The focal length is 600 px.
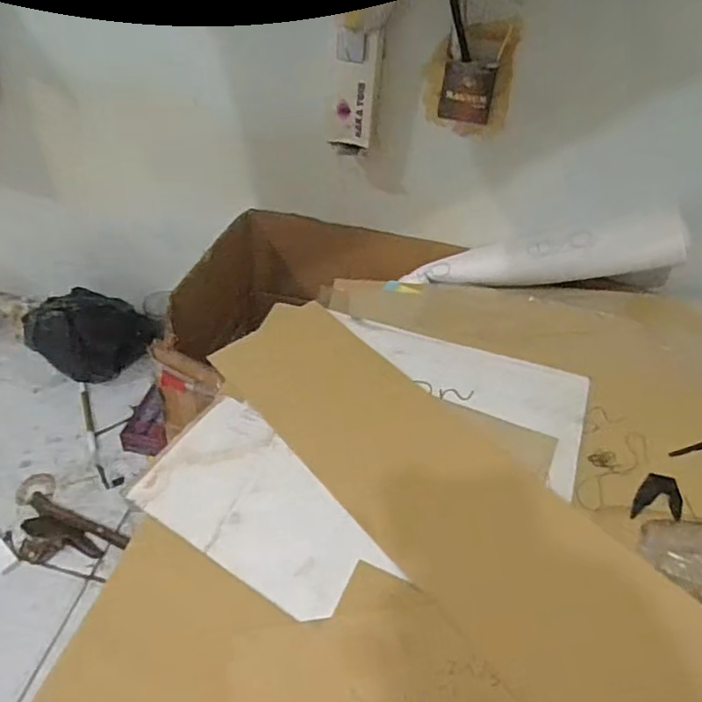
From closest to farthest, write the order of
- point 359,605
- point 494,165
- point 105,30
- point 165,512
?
point 359,605 → point 165,512 → point 494,165 → point 105,30

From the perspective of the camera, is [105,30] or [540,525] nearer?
[540,525]

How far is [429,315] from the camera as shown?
692 mm

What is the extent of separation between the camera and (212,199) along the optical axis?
997mm

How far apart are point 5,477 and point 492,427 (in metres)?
0.678

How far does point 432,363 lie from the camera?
0.622 meters

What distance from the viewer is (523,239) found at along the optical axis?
2.398 ft

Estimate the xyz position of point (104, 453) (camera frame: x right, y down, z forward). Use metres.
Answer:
(-0.360, 0.150, 0.883)

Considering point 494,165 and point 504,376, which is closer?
point 504,376

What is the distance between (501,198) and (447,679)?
519 mm

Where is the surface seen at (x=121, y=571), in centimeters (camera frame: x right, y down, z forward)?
(-17.8, 17.2, 46.9)

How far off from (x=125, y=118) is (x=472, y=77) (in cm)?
58.2

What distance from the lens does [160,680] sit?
0.421m

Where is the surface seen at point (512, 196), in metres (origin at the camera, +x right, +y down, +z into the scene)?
(0.190, -0.182, 0.713)

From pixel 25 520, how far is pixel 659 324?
820 millimetres

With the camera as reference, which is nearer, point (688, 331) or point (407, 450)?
point (407, 450)

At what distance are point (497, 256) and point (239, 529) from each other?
18.01 inches

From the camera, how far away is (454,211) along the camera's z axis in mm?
750

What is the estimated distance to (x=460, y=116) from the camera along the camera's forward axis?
2.225 ft

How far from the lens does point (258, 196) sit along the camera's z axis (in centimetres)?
96.4

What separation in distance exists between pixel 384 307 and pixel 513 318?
0.149m

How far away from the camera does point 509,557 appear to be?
0.491 meters

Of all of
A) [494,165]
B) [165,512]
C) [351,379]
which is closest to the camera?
[165,512]
